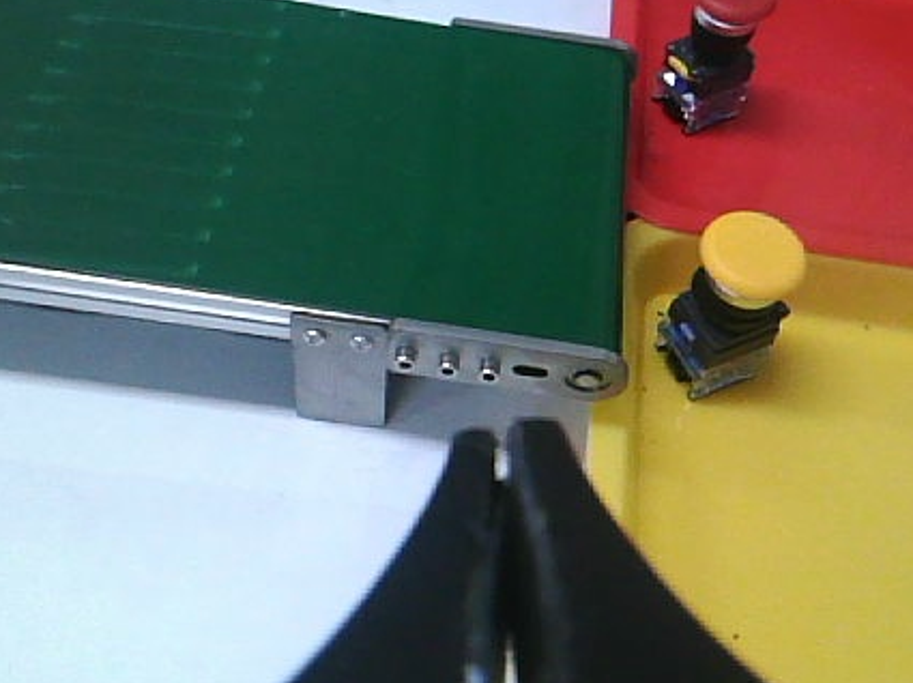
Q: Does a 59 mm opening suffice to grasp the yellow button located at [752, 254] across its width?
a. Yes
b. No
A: a
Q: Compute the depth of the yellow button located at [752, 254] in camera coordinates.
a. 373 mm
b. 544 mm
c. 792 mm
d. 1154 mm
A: a
